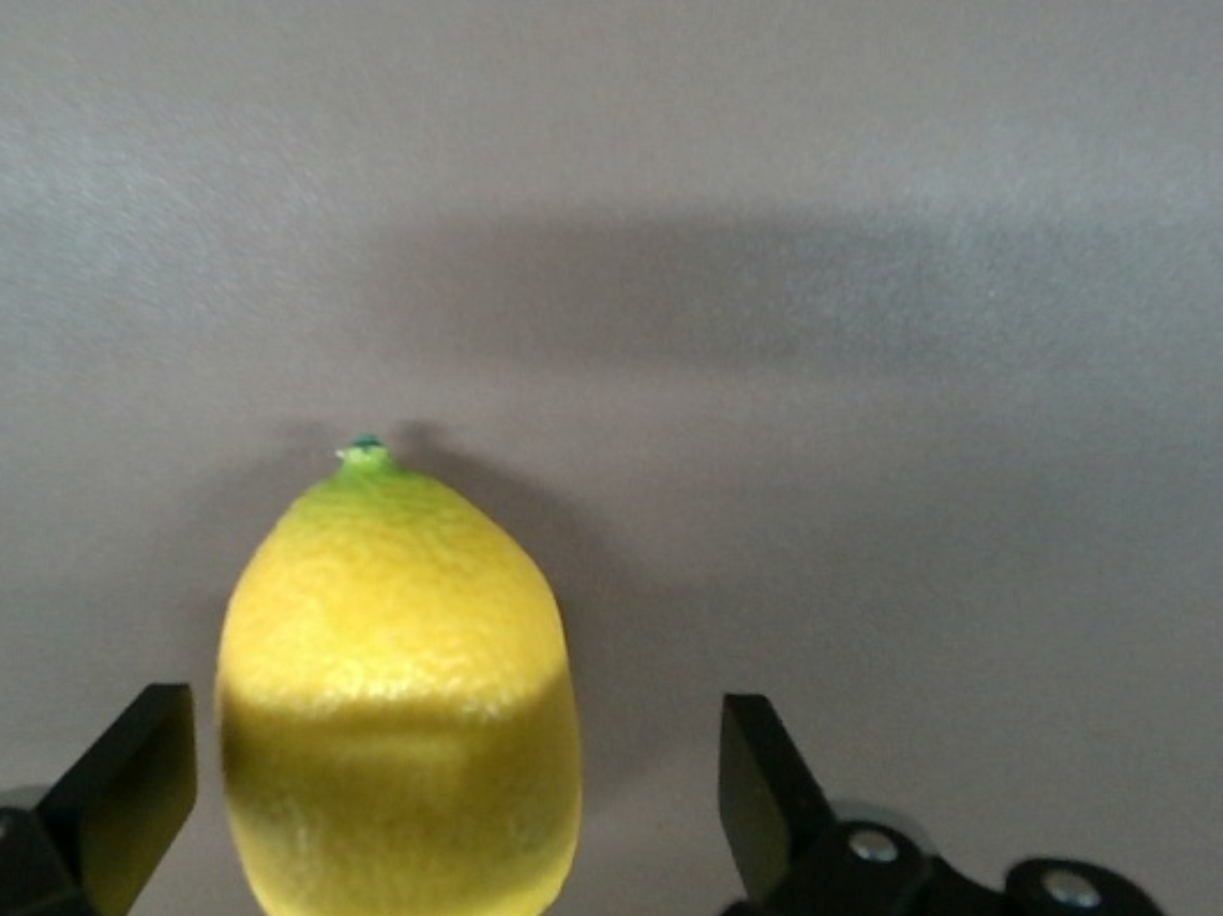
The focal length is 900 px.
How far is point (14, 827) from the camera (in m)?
0.107
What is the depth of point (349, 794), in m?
0.128
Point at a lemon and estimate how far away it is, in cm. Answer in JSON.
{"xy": [398, 697], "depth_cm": 13.0}
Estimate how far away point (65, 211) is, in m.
0.173
